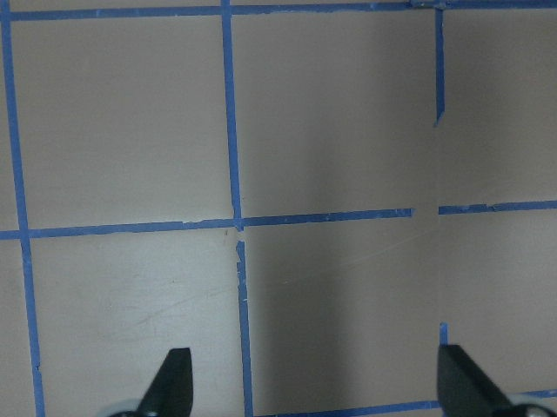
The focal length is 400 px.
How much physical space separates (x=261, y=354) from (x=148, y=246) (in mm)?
182

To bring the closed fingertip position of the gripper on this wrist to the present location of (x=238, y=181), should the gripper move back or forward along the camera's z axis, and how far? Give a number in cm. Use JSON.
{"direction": "forward", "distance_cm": 30.0}

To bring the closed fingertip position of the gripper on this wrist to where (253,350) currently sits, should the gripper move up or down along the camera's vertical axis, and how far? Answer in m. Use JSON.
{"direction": "down", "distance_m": 0.108}

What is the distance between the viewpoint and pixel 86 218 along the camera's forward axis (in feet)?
1.484

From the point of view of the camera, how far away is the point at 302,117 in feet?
1.508

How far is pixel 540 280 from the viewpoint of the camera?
0.491 m

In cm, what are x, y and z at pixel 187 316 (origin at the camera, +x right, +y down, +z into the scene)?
(-10.8, 12.3, 46.7)

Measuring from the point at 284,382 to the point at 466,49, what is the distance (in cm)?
44.5

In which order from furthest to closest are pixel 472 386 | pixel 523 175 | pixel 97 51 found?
pixel 523 175, pixel 97 51, pixel 472 386

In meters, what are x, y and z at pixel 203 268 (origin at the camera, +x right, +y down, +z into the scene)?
(-0.089, 0.067, 0.464)

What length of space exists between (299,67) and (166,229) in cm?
23.8

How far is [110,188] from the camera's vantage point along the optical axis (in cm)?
45.2

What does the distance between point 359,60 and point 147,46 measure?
237 millimetres

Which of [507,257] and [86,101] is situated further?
[507,257]

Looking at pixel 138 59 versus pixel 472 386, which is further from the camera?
pixel 138 59

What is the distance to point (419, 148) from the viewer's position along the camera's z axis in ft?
1.543

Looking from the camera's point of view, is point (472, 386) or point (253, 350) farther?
point (253, 350)

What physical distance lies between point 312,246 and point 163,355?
215 mm

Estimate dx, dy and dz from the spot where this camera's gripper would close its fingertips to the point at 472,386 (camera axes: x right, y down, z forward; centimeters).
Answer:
(4.3, -0.6, -4.3)

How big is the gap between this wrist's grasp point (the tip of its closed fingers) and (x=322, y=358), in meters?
0.343

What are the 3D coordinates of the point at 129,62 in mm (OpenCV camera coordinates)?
(-167, -163, 444)

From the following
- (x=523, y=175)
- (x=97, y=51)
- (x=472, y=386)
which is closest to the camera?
(x=472, y=386)

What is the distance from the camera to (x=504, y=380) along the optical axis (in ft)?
1.629

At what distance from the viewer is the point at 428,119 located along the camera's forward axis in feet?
1.538

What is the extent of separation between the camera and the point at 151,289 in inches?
18.20

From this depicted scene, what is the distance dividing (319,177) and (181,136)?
0.163 metres

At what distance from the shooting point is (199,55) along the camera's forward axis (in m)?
0.448
